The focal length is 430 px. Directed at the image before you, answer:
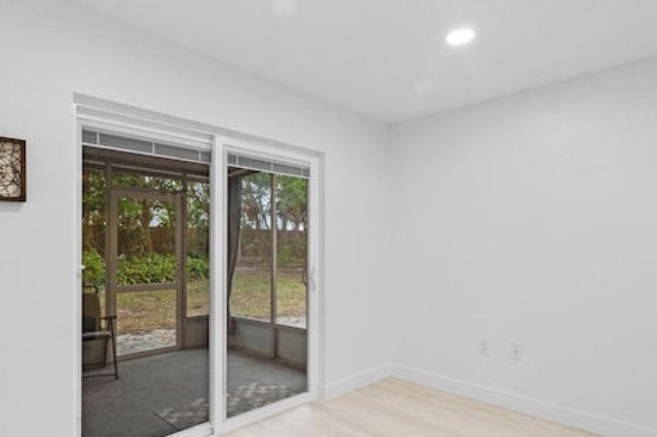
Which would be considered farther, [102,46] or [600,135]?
[600,135]

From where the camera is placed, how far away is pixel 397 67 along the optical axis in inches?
120

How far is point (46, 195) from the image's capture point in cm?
200

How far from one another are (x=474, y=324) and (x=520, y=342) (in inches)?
15.3

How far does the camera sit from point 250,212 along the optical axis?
10.3 ft

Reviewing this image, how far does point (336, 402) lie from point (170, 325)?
1599mm

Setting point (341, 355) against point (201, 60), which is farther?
point (341, 355)

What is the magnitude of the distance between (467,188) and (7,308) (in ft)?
11.1

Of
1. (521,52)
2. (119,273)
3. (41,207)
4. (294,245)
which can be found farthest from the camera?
(294,245)

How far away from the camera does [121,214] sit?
7.88ft

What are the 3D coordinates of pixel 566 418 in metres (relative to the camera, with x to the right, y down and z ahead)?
(1.72, 1.46, 3.16)

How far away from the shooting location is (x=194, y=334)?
273 cm

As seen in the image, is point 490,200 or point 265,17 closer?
point 265,17

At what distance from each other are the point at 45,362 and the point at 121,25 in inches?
72.1

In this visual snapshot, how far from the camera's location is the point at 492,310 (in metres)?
3.61

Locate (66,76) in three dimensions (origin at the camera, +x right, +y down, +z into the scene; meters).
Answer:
(-1.33, -0.72, 2.13)

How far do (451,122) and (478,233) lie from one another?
101 cm

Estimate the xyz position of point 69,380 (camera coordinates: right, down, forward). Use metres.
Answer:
(-1.31, 0.82, 2.00)

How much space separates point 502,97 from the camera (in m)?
3.66

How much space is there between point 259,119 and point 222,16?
84 cm

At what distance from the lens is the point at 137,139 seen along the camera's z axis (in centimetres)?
251

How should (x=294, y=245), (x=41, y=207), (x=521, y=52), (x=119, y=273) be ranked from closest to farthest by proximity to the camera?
(x=41, y=207) < (x=119, y=273) < (x=521, y=52) < (x=294, y=245)

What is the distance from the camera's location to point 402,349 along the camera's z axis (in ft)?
13.6
